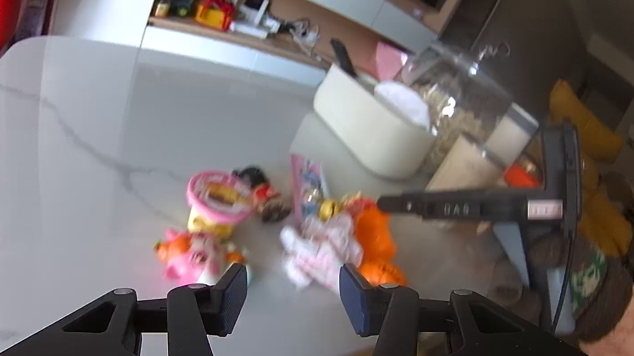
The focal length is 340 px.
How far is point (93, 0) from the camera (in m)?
1.094
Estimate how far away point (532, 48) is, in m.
2.420
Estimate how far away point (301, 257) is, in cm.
28.3
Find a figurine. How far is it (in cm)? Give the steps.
Position in the image: (269, 204)
Endpoints: (247, 167), (280, 220)
Size in pixels = √((280 − 247)² + (220 − 167)²) = 62 px
True size ≈ 6.5 cm
Depth = focal length × true size / size in pixels = 340 × 6.5 / 62 = 35.6 cm
